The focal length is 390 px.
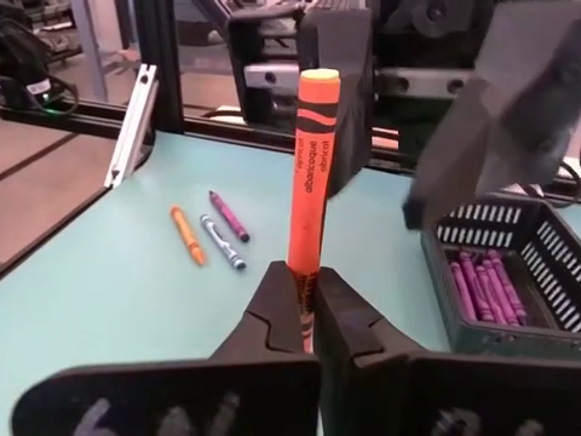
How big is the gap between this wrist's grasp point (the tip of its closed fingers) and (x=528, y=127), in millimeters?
85

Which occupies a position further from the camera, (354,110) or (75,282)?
(75,282)

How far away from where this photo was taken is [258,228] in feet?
1.241

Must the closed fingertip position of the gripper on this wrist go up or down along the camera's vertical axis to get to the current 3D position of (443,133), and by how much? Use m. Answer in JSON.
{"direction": "up", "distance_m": 0.043}

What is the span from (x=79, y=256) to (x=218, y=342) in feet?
0.506

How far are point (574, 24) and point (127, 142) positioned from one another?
41.2cm

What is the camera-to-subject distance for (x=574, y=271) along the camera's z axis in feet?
0.983

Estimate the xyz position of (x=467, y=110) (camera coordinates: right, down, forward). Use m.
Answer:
(0.051, -0.031, 0.116)

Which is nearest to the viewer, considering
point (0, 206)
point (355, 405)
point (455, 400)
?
point (455, 400)

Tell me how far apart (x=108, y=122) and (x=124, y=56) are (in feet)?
7.616

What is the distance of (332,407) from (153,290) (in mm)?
256

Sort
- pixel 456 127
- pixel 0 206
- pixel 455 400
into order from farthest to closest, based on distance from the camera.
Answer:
pixel 0 206 > pixel 456 127 > pixel 455 400

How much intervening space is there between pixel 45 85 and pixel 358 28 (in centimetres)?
56.5

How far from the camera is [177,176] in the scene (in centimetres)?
44.3

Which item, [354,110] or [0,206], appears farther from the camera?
[0,206]

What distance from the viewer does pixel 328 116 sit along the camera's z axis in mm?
87

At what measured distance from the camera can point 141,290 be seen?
302 millimetres

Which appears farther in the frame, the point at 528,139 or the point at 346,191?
the point at 346,191

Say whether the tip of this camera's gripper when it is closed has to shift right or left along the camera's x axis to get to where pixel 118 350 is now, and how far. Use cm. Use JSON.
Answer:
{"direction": "left", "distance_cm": 12.0}

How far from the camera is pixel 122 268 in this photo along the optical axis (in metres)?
0.319

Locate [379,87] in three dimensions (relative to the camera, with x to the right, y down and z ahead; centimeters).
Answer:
(3.8, -5.6, 17.2)

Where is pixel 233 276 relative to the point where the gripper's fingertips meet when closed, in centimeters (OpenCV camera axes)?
(-5.2, 3.0, 21.2)

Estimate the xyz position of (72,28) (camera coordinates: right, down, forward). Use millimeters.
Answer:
(-1766, -1532, 3035)

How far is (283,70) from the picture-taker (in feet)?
0.622

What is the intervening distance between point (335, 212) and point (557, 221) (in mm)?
189

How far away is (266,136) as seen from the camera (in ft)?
1.688

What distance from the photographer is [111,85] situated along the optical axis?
261.0cm
